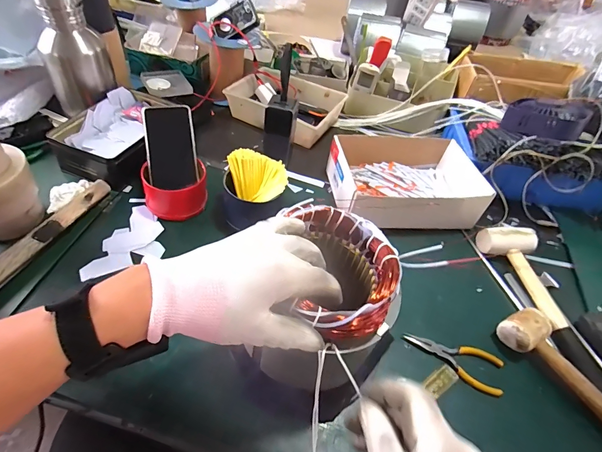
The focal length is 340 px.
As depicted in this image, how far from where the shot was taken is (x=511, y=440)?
40.7 cm

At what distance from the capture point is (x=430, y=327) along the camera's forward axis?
0.501 m

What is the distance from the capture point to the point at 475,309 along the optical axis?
1.728 feet

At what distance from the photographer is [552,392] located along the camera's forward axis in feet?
1.494

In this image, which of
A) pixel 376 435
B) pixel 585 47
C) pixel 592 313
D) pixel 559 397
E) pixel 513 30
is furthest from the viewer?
pixel 513 30

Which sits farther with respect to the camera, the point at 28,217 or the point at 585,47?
the point at 585,47

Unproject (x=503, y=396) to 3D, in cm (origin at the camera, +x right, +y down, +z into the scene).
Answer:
(24.4, 20.8, 43.7)

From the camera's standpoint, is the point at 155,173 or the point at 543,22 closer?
the point at 155,173

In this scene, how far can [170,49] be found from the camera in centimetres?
80.5

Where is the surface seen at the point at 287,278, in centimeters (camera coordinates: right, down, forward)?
(-1.2, 4.1, 26.5)

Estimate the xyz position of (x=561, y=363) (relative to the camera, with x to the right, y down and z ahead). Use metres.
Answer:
(0.323, 0.172, 0.455)

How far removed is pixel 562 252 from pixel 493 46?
984 mm

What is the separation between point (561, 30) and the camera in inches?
48.32

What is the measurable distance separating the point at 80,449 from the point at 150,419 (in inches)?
8.16

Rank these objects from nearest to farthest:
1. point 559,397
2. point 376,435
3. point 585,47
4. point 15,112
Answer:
point 376,435, point 559,397, point 15,112, point 585,47

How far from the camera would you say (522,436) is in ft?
1.356

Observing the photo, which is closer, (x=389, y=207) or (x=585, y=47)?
(x=389, y=207)

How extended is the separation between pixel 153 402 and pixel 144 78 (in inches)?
27.30

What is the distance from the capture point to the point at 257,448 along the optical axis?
0.361m

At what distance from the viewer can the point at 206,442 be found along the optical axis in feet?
1.188

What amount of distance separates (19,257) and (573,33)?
154.6 cm

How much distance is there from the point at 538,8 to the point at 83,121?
1.602 metres

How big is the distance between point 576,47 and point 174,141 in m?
1.288
